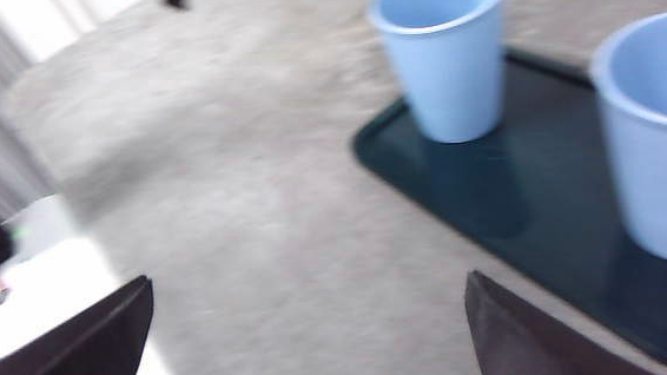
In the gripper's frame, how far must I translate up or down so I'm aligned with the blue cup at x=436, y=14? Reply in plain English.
It's 34 mm up.
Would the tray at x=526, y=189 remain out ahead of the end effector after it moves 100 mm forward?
Yes
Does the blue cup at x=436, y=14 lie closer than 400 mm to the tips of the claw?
Yes
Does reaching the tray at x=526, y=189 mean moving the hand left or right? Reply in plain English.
Right for the tray at x=526, y=189.
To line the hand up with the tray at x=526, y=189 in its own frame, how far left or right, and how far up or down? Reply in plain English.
It's 138 mm right and 66 mm down.
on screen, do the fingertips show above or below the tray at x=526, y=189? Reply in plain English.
In the image, the fingertips are below the tray at x=526, y=189.
